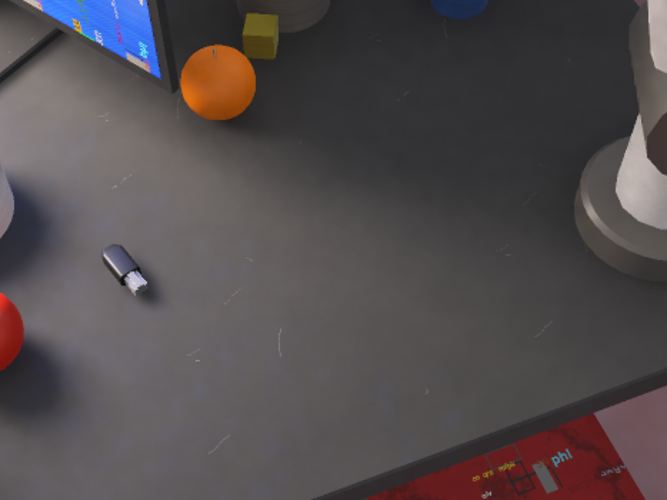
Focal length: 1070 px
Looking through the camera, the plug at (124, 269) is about 31.5 in away.
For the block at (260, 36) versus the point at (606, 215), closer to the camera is the point at (606, 215).
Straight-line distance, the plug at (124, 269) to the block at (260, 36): 9.9 in.
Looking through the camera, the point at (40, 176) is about 34.2 in away.
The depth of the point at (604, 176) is 32.4 in.
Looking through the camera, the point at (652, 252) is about 30.9 in away.
